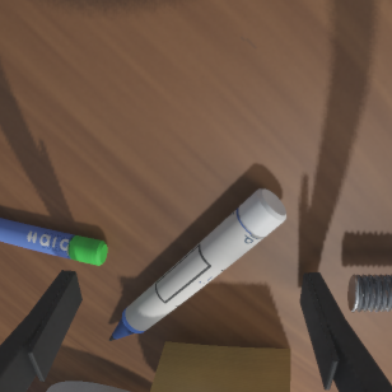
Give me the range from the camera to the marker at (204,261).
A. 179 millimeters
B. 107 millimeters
B.

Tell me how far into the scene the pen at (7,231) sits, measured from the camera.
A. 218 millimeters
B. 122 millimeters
B.

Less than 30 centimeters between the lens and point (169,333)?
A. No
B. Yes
B.

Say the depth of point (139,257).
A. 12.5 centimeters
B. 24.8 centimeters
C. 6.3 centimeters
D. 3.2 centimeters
A.

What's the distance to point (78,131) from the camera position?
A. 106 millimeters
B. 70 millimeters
A.

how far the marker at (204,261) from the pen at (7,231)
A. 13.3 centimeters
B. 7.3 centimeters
B.

